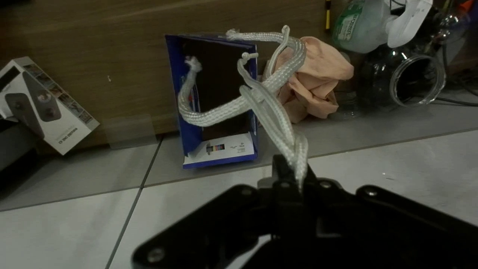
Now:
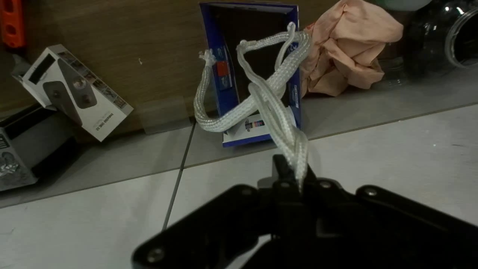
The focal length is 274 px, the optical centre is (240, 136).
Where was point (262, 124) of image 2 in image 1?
[222, 148]
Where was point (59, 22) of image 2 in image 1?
[28, 35]
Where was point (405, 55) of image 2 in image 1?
[358, 90]
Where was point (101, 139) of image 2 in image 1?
[63, 153]
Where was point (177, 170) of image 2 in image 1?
[136, 189]
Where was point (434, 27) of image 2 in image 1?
[383, 68]
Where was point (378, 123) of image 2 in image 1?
[329, 153]
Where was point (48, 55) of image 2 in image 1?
[13, 67]
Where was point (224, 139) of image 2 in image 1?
[185, 161]
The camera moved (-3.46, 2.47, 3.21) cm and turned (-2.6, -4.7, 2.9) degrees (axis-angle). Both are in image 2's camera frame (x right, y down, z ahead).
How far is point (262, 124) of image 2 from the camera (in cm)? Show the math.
Same point in image 1: (222, 148)
Lens distortion: small
With the camera's turn undone = (222, 148) rotated by (2.6, 4.7, -2.9) degrees = (245, 136)
Parallax in x = 245 − 262 = -17 px
Pixels from centre = 245 − 240 = 5 px
Depth = (focal length × move right − pixels from centre × move ahead) / parallax = (274 × (-3.46) − 5 × 3.21) / (-17) = (-948.04 − 16.05) / (-17) = -964.09 / (-17) = 56.7 cm
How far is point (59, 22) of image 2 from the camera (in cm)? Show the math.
Same point in image 1: (28, 35)
Lens distortion: small
With the camera's turn undone = (28, 35) rotated by (2.6, 4.7, -2.9) degrees = (54, 37)
Parallax in y = 37 − 22 = 15 px
Pixels from centre = 37 − 136 = -99 px
Depth = (focal length × move down − pixels from centre × move ahead) / parallax = (274 × 2.47 − (-99) × 3.21) / 15 = (676.78 − (-317.79)) / 15 = 994.57 / 15 = 66.3 cm
